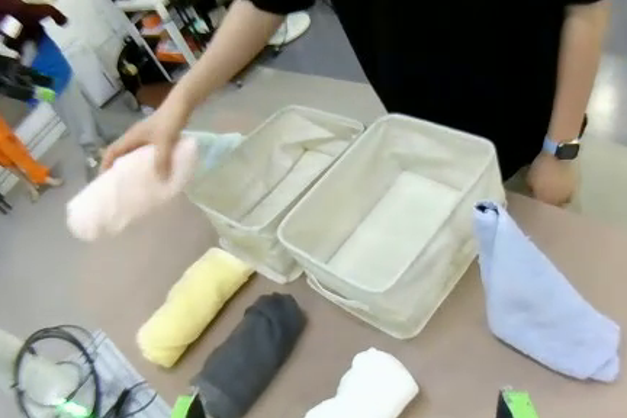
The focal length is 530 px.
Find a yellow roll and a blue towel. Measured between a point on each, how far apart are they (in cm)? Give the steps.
Yellow roll: at (216, 275), depth ≈ 84.9 cm
Blue towel: at (536, 311), depth ≈ 59.6 cm
Gap in the image plane ≈ 44.2 cm
Depth gap = 84.9 - 59.6 = 25.3 cm
Distance = sqrt(gap in the image plane^2 + depth gap^2) = sqrt(44.2^2 + 25.3^2) = 50.9 cm
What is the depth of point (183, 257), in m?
1.006
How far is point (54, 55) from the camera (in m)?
2.606
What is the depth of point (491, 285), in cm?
62.2
